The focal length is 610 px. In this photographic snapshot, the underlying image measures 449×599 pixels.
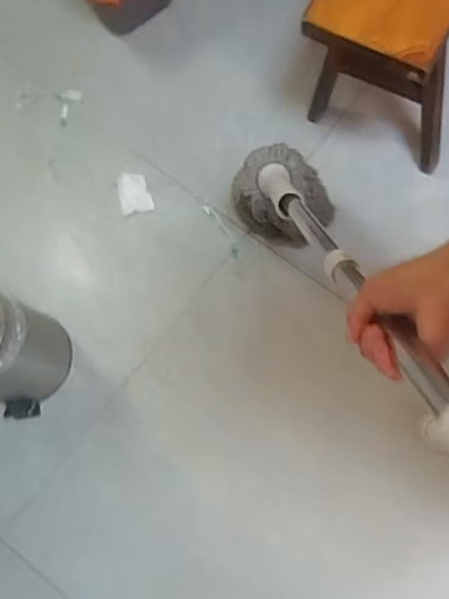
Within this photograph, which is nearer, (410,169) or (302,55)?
(410,169)

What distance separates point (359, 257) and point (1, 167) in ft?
2.80

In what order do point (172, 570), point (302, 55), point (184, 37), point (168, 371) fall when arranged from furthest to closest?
point (184, 37), point (302, 55), point (168, 371), point (172, 570)

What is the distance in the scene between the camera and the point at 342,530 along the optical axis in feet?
3.89

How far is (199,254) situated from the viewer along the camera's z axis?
4.534 feet

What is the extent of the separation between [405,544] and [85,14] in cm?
143.6

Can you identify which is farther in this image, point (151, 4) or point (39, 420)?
point (151, 4)

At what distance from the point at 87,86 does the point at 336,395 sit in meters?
0.98

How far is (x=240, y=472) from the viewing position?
1.24m

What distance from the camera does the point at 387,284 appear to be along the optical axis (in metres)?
0.42

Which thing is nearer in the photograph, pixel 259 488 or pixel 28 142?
pixel 259 488

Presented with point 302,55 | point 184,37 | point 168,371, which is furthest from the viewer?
point 184,37

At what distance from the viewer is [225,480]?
123.6 cm

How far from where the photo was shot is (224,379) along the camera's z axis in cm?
127.5

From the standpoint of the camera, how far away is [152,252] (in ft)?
4.71

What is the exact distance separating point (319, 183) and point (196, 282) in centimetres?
34.5

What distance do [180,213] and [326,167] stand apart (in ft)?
1.18

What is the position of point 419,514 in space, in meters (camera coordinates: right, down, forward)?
(0.393, 0.436, 1.165)

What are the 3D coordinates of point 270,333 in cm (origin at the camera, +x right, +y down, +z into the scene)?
(10.2, 7.6, 127.8)

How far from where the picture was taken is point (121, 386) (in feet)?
4.38

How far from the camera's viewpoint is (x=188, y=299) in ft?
4.50

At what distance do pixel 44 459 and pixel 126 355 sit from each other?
0.27 meters

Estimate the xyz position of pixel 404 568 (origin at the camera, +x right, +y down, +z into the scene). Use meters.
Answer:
(0.357, 0.537, 1.144)
